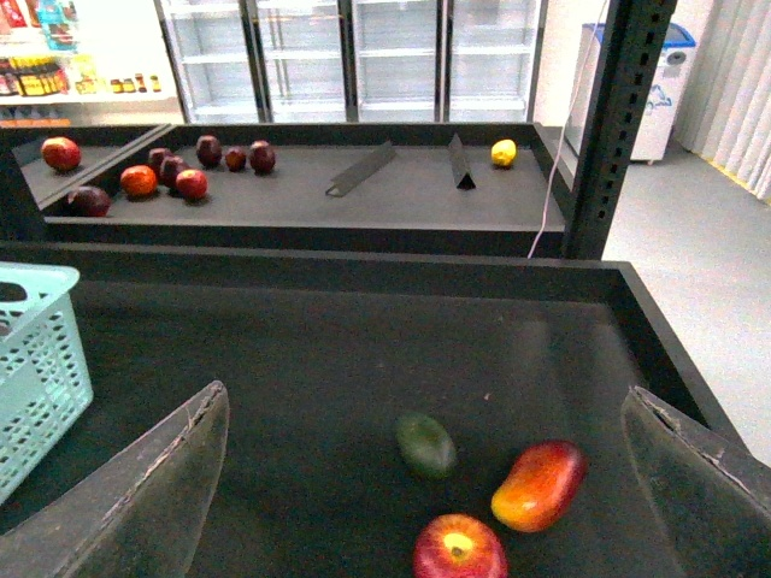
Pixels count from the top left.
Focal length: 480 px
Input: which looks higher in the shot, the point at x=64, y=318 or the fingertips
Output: The point at x=64, y=318 is higher in the shot.
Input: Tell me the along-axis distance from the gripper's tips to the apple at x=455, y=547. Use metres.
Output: Something like 0.170 metres.
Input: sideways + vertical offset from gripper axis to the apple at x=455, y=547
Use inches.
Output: Move 2.0 inches right and 12.7 inches down.
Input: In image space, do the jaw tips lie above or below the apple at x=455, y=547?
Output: In the image, the jaw tips are above the apple at x=455, y=547.
